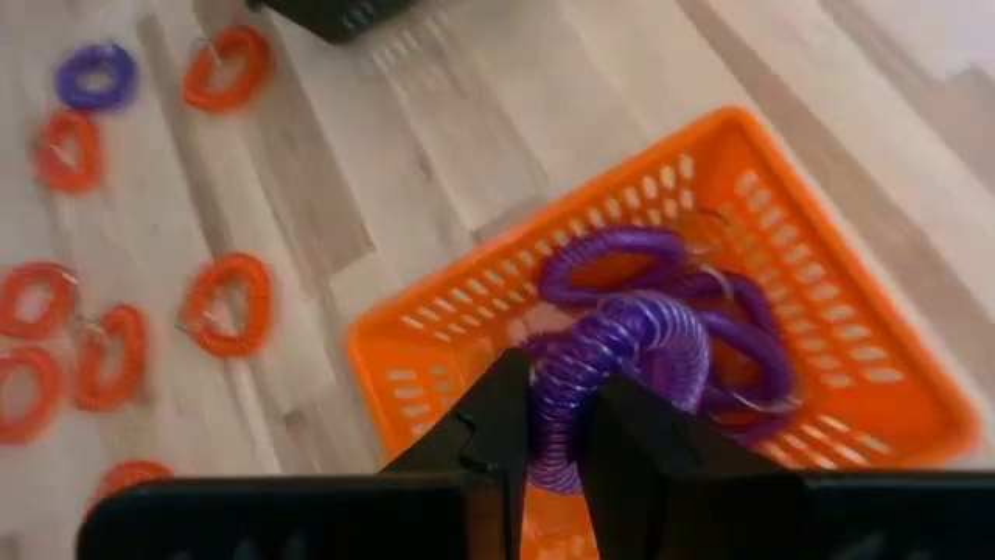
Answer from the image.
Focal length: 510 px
Input: how far forward along the gripper's pointing direction is the orange basket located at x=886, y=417 relative to the finger tips
Output: 29 mm
Input: Is the purple keychain located at x=101, y=56 leftwards compared to the claw? (Y/N)
Output: Y
Input: Which way should I jog the tool to line it up with the orange-red keychain located at x=240, y=266, left or right?
Output: Left
Input: Point the gripper at the purple keychain located at x=101, y=56: going by the camera picture, up or down?
Output: Up
Input: remaining TCP advance to the orange-red keychain located at x=240, y=266?
Output: 149 mm
Input: Moving forward 500 mm along where it's aimed, does the hand stay short of the purple keychain located at x=101, y=56? (Y/N)
Output: N
Input: The orange basket, left or right of the fingertips, and how much?
Output: Right by 102 mm
